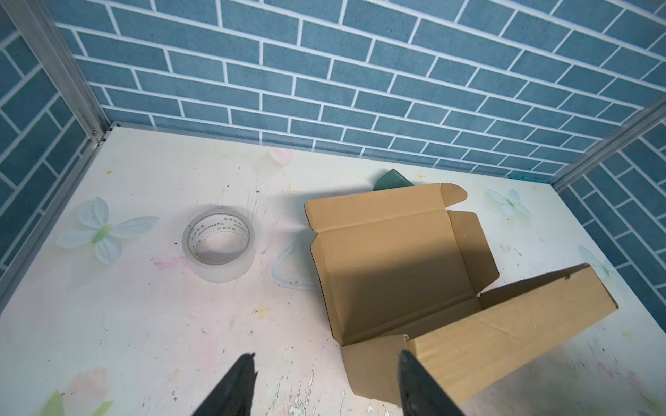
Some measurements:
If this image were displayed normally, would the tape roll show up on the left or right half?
left
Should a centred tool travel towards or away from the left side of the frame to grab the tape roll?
towards
